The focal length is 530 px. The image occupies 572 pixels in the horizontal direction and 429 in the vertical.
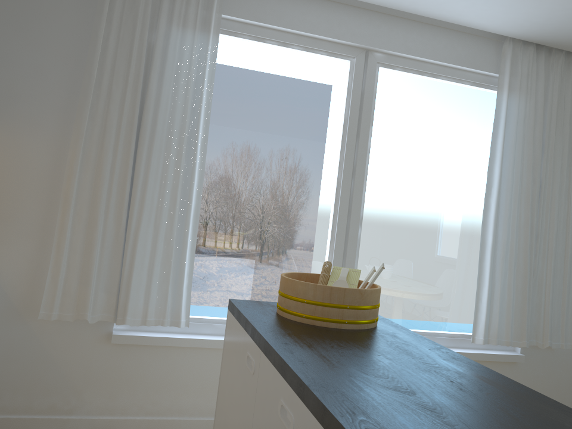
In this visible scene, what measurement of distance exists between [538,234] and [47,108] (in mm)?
3236

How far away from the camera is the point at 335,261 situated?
3415 mm

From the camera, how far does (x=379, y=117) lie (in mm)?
3508

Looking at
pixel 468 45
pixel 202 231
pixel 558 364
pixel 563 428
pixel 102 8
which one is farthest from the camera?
pixel 558 364

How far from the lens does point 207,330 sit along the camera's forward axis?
3208 millimetres

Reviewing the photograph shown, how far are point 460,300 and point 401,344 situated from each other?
2.22m

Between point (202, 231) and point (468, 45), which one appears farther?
point (468, 45)

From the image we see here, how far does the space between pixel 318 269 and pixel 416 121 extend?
1212 mm

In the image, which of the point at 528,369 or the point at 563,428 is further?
the point at 528,369

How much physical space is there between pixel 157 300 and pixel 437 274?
74.2 inches

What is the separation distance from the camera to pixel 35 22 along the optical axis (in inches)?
112

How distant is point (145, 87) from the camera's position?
9.78ft

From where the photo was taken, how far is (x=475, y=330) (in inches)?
141

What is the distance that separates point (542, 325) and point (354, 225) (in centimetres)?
150

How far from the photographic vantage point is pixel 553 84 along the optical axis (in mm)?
3692

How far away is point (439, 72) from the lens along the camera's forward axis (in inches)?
141

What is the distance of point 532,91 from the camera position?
3.64 meters

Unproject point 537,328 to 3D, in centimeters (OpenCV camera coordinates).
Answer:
(172, 78, 366)

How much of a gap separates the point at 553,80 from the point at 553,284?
1.44 meters

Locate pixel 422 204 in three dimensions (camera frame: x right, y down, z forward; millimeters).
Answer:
(937, -68, 3612)

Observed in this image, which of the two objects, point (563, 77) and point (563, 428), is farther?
point (563, 77)

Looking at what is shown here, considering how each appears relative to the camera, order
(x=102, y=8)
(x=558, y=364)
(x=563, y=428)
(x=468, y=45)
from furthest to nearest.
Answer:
1. (x=558, y=364)
2. (x=468, y=45)
3. (x=102, y=8)
4. (x=563, y=428)

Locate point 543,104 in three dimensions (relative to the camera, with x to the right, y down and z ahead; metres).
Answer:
(1.80, -0.77, 3.65)
